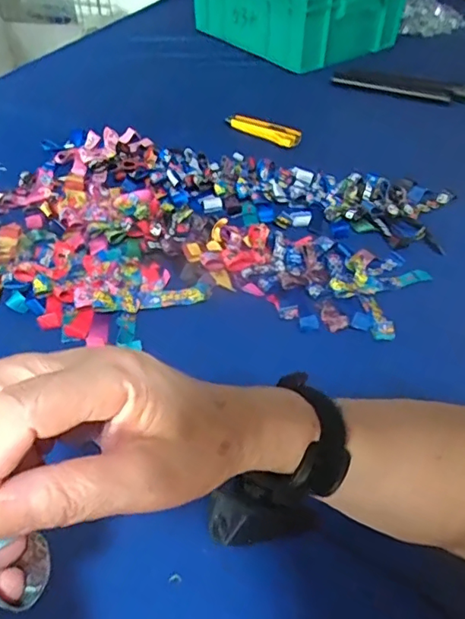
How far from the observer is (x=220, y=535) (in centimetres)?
31.0

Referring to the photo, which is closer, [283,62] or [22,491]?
[22,491]

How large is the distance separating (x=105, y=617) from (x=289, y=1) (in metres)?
0.998

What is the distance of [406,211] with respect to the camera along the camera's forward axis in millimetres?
692

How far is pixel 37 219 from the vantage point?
696 millimetres

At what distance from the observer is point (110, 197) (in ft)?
2.372

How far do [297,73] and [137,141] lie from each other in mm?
419

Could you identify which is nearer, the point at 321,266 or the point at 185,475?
the point at 185,475

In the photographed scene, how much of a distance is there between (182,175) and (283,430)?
56.0 centimetres

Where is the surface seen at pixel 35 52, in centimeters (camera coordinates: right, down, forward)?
(-78.8, -102.5, 205.0)

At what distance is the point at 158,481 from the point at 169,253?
1.465 feet

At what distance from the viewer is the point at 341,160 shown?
1.278 m

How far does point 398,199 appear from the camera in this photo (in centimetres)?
70.9

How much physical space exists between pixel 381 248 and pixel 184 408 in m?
0.472

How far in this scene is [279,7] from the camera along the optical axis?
0.980m

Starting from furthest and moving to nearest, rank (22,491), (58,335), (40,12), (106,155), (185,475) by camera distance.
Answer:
(40,12) > (106,155) > (58,335) > (185,475) > (22,491)

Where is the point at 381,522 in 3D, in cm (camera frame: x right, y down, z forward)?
(9.9, 14.2, 36.1)

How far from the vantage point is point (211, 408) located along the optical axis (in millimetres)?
251

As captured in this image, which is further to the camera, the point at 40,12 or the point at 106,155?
the point at 40,12

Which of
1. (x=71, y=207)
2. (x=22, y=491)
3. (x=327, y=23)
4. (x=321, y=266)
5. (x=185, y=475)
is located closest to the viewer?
(x=22, y=491)

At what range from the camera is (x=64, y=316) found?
583mm

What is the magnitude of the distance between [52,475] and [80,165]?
26.58 inches

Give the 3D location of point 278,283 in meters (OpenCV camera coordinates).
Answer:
(0.051, -0.029, 0.589)
